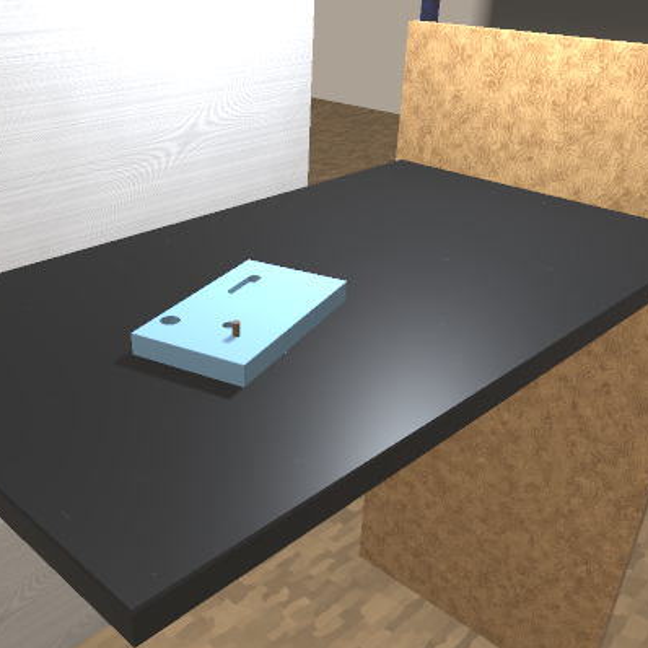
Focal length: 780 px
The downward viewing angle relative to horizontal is 26 deg.
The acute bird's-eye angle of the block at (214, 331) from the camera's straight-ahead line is 24 deg.
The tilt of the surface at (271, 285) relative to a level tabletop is 0 deg.
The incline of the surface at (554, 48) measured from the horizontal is 90 deg.
